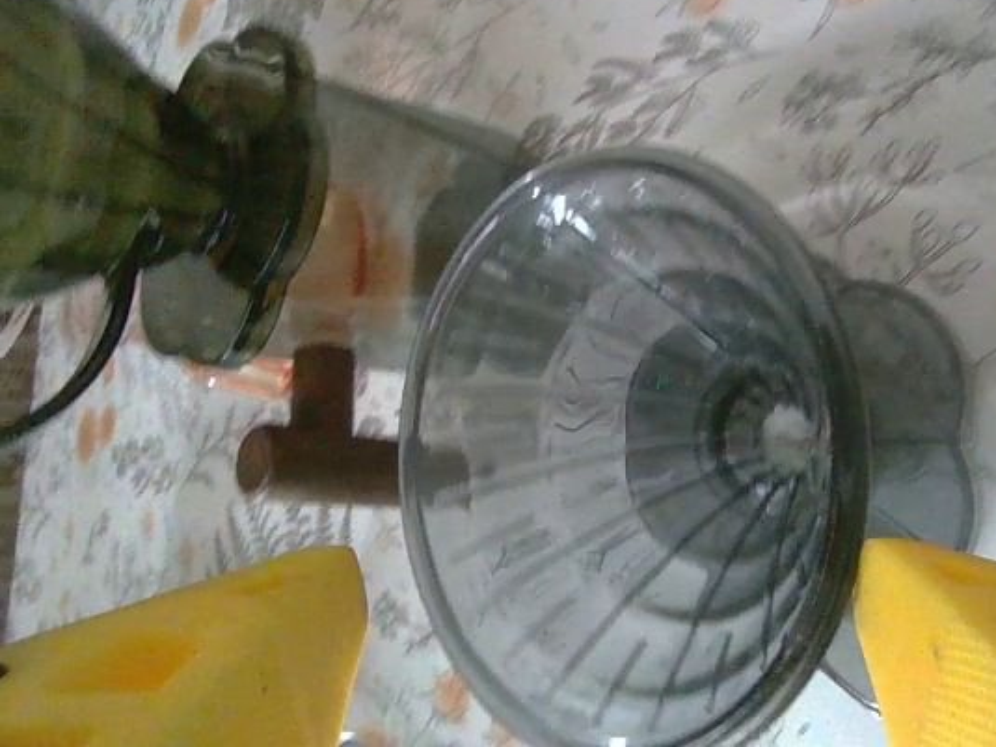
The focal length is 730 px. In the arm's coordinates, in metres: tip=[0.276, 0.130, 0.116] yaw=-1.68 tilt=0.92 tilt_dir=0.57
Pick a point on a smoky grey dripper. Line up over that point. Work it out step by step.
Smoky grey dripper: pixel (633, 449)
Where the gripper would land: (887, 522)
Offset right in the picture ≈ -0.041 m
Offset up in the picture ≈ 0.018 m
Picture right, in the arm's axes = (cos(yaw), sin(yaw)) = (cos(-1.68), sin(-1.68)) = (-0.109, -0.994)
Picture up, in the arm's axes = (-sin(yaw), cos(yaw)) = (0.994, -0.109)
Move = offset right × picture right + offset up × picture up = -0.041 × (-0.109, -0.994) + 0.018 × (0.994, -0.109) = (0.022, 0.039) m
New position = tip + move = (0.276, 0.130) + (0.022, 0.039) = (0.298, 0.169) m
Length of the move = √(0.022² + 0.039²) = 0.045 m
Already lined up (within 0.02 m)? 0.045 ≥ 0.02, so no
